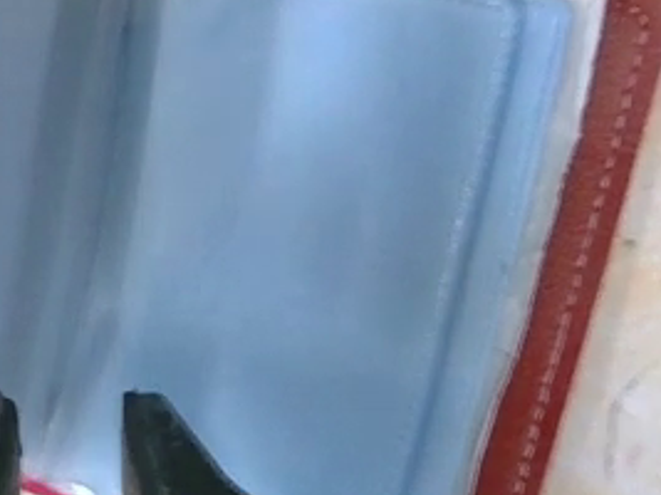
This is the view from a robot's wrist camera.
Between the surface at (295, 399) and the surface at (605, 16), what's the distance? 7.3cm
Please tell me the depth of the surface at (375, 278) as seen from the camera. 17.1cm
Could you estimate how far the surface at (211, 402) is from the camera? 17.8cm
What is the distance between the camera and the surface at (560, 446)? 17.6cm
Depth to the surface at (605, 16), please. 16.5cm
